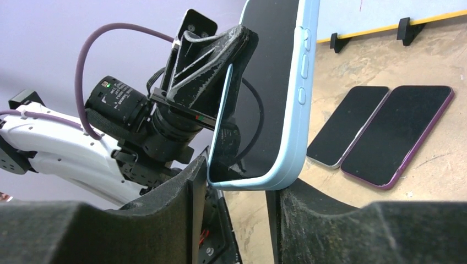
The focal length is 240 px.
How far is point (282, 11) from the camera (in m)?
0.119
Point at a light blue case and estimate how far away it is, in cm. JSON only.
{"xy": [282, 174], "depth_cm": 8.7}
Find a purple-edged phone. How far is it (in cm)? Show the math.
Position in the image: (381, 153)
Opposite edges: (363, 180), (428, 86)
Apparent size = sqrt((428 - 363)^2 + (180 - 86)^2) = 114 px
True size ≈ 14.5 cm
Distance from the camera = focal length * true size / apparent size = 240 * 14.5 / 114 = 30.5 cm
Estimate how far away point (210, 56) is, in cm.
18.9
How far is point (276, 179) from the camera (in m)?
0.087
